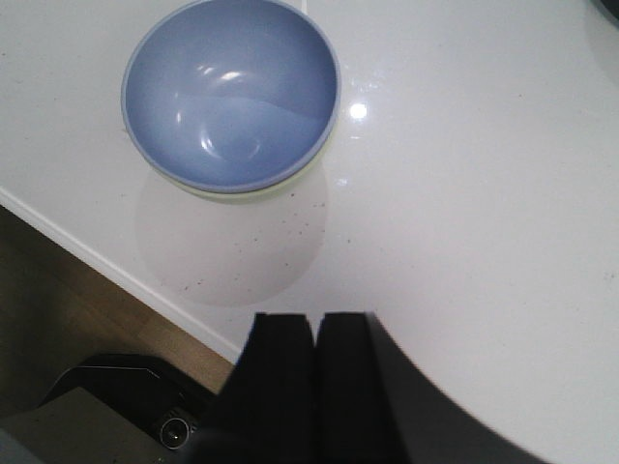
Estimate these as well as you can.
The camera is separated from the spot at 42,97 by 14.9 in.
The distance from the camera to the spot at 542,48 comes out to 15.2 in.
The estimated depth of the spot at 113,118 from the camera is 14.7 in.
